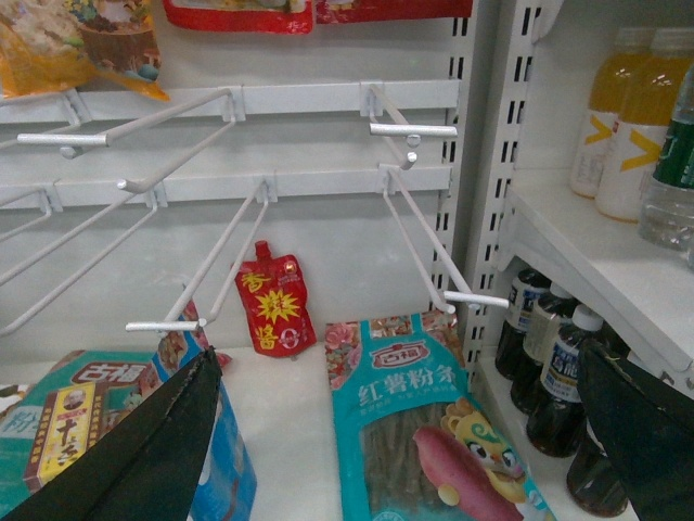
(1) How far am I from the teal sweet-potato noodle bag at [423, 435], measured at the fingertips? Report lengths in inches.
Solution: The fingertips are 15.9 inches from the teal sweet-potato noodle bag at [423, 435].
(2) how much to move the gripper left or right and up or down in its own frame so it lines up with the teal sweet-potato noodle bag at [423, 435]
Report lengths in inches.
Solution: The in-plane displacement from the gripper axis to the teal sweet-potato noodle bag at [423, 435] amounts to 2.5 inches to the right and 12.6 inches down.
